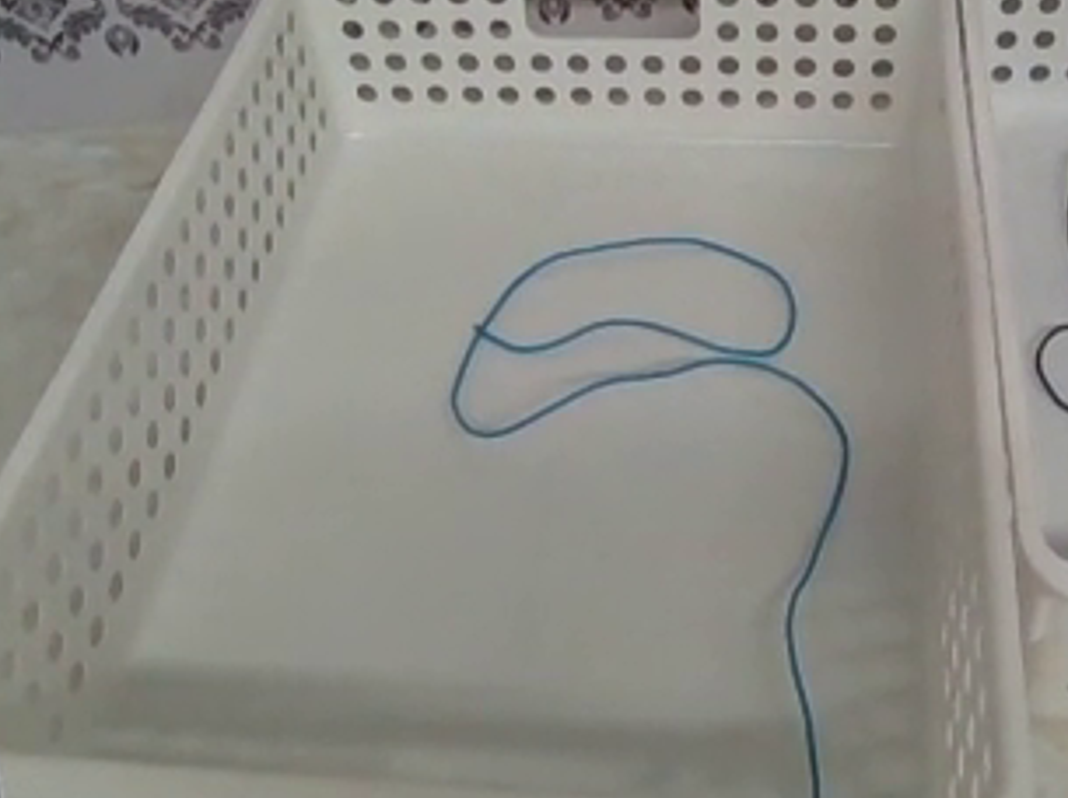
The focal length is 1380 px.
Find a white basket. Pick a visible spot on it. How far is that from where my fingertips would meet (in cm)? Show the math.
Where the fingertips would meet: at (667, 766), depth ≈ 9.4 cm
White basket: at (278, 635), depth ≈ 40.6 cm
Forward = object depth - fingertip depth = 40.6 - 9.4 = 31.2 cm
Right of the fingertips ≈ -11.2 cm
Down from the fingertips ≈ 7.6 cm
Total distance = √(forward² + right² + down²) = √(31.2² + (-11.2)² + 7.6²) = 34.0 cm
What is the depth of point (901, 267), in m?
0.50
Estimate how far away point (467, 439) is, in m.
0.46
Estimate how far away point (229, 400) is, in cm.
46.9
